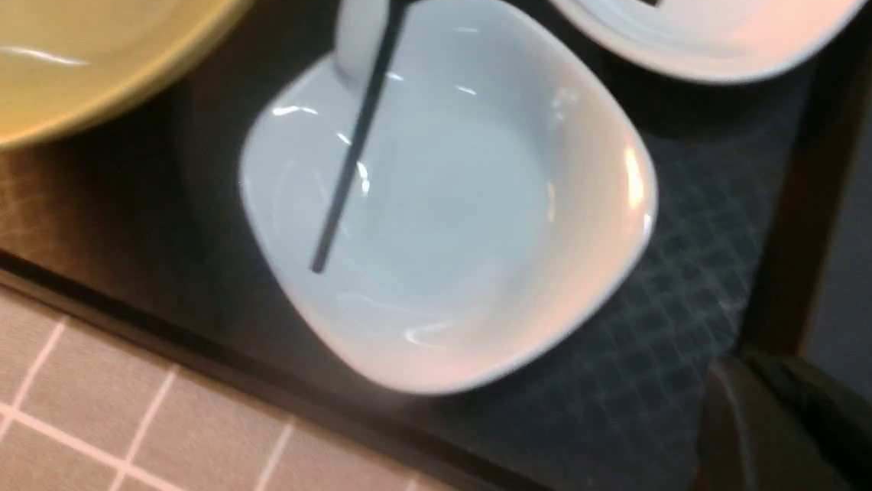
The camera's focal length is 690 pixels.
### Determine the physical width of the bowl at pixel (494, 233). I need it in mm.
129 millimetres.

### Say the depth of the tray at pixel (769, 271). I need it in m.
0.253 metres.

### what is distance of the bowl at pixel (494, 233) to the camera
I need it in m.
0.257 metres.

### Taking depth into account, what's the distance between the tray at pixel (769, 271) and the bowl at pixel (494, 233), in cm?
10.1 centimetres.

